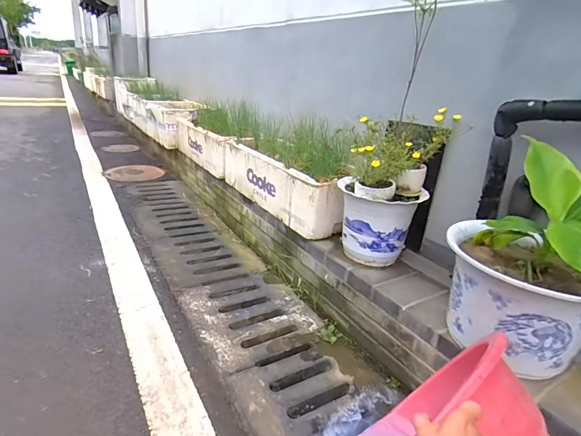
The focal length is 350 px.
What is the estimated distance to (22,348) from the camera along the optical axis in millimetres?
1066

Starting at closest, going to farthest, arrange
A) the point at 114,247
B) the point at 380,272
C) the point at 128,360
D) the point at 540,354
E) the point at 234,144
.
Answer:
the point at 540,354 < the point at 128,360 < the point at 380,272 < the point at 114,247 < the point at 234,144

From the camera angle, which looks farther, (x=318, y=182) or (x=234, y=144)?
(x=234, y=144)

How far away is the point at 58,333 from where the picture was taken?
3.748 feet

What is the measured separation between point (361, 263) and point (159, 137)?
2.069m

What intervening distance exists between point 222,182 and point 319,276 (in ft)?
3.105

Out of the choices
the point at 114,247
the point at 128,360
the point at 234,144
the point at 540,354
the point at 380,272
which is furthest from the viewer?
the point at 234,144

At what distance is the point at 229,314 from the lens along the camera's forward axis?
1.325m

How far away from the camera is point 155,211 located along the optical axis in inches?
81.16

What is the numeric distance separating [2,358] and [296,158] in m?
1.288

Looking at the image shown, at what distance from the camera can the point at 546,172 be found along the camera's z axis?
30.92 inches

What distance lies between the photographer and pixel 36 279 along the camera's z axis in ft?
4.673

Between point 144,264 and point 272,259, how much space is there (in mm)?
602

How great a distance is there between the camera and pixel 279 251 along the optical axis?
1623 mm

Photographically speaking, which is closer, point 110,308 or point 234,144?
point 110,308

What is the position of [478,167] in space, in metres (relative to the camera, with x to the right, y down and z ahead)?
(0.563, -0.154, 1.100)

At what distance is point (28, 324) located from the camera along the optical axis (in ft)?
3.863

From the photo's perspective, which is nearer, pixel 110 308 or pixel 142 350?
pixel 142 350

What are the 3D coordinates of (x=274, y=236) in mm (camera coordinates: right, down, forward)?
(-81, 88, 1642)

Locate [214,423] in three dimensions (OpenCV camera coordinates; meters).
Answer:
(-0.206, 0.552, 0.926)

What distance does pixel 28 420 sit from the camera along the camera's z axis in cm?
86.1

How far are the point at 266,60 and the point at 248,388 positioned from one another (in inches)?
73.16

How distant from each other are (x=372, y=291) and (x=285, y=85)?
1258mm
